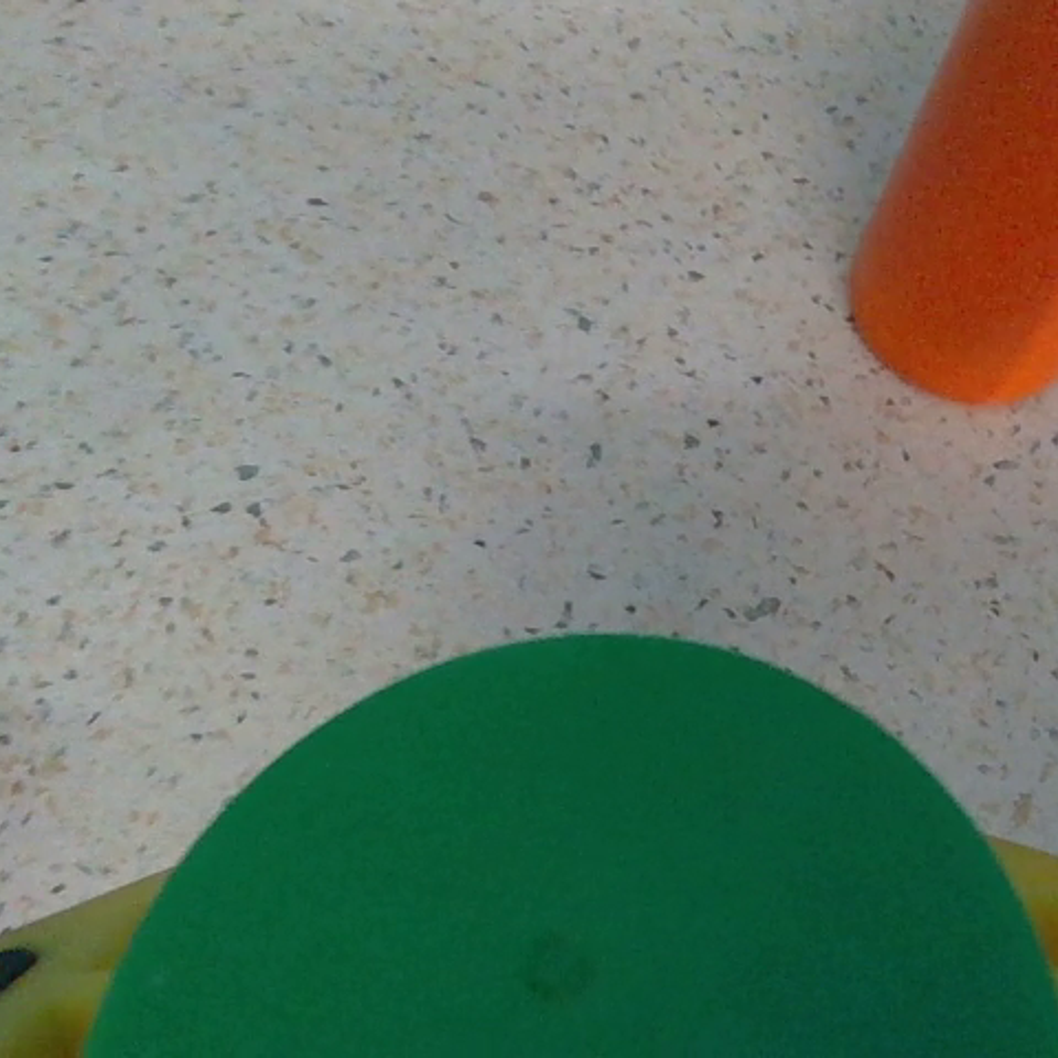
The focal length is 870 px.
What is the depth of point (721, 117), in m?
0.212
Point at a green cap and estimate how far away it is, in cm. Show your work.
Pixel: (576, 847)
Edges: (197, 846), (986, 846)
Size in pixels = 986 - 197 = 789 px
Actual size ~ 4.0 cm
Distance from the camera = focal length * actual size / size in pixels = 870 * 4.0 / 789 = 4.4 cm
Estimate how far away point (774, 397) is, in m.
0.185
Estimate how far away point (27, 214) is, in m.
0.199
